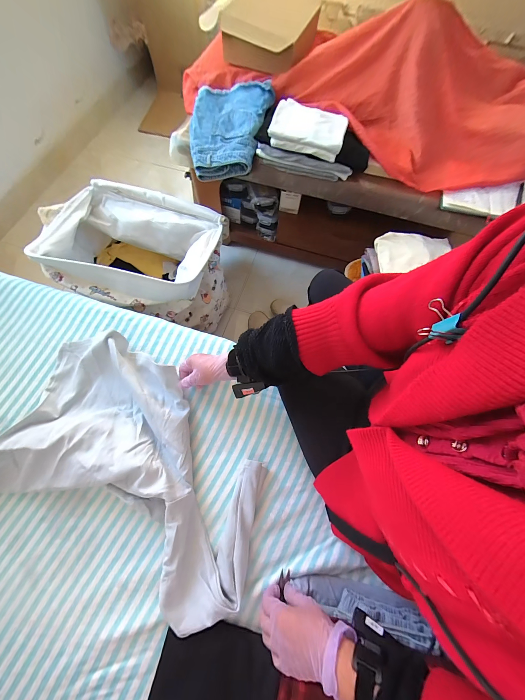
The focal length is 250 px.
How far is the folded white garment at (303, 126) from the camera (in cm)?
77.1
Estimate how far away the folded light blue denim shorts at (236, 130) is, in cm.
85.7
